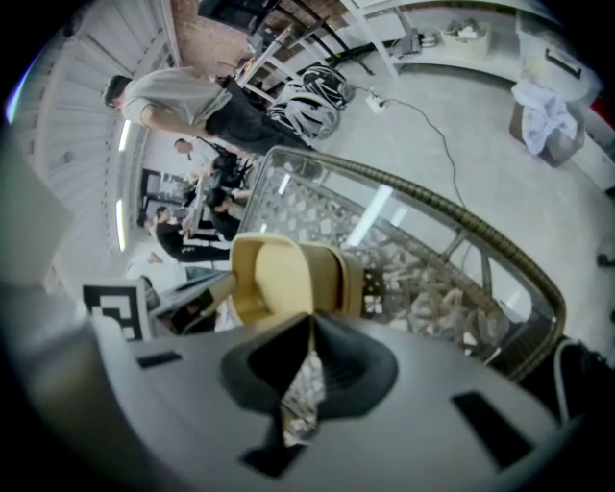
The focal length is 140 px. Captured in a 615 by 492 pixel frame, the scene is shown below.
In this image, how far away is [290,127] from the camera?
1.159m

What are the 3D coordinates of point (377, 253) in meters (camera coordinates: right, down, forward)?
(0.078, 0.016, 0.166)

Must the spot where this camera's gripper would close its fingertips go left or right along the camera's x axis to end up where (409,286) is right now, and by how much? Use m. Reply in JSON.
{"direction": "right", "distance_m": 0.113}

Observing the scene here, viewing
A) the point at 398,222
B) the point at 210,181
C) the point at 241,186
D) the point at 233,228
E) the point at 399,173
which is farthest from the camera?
the point at 241,186

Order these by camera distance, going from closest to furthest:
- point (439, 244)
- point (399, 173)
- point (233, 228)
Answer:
point (439, 244)
point (399, 173)
point (233, 228)

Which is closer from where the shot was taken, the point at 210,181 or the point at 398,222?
the point at 398,222

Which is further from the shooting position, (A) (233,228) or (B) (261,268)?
(A) (233,228)

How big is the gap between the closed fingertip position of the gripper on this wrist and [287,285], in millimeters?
76

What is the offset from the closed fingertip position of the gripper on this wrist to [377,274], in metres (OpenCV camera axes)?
(0.085, -0.012, 0.058)

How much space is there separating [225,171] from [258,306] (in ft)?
7.646

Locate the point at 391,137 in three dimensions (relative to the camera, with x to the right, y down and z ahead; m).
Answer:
(0.494, -0.642, 0.722)

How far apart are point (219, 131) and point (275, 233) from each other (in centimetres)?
69.7

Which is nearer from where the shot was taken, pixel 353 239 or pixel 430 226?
pixel 430 226

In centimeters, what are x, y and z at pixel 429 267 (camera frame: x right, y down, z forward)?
(11.9, 2.8, 12.3)

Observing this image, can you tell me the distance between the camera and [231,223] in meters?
1.350

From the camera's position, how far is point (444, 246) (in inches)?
4.53

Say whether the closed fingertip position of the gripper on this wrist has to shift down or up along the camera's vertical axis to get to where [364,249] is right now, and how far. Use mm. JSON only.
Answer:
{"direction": "up", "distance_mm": 42}

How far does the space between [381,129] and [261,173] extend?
2.953 ft

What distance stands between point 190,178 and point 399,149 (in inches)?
135.16

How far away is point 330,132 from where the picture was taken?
3.436ft

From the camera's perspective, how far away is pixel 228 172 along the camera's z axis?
1.921 metres

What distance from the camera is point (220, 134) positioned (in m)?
0.566

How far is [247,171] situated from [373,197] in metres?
2.640

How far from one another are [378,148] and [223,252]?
1.880m

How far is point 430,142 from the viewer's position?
56.4cm

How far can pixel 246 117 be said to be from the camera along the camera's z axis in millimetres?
561

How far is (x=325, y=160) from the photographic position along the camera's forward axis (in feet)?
0.721
